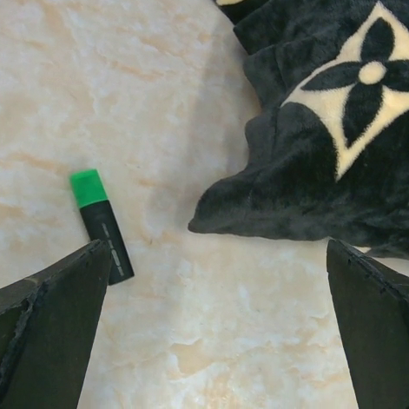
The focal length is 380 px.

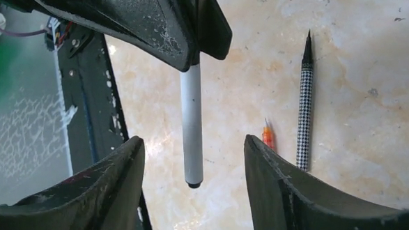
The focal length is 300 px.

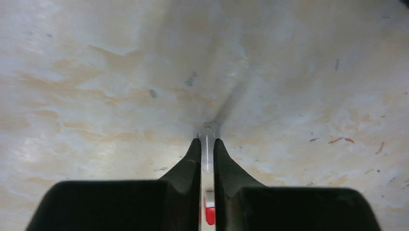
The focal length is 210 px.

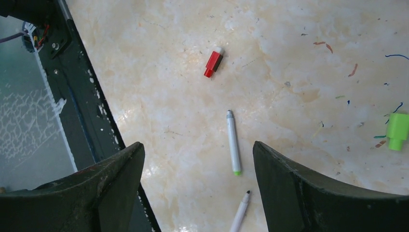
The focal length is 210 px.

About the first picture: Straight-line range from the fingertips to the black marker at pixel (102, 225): 0.205 m.
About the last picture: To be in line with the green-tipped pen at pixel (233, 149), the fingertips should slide 0.041 m right.
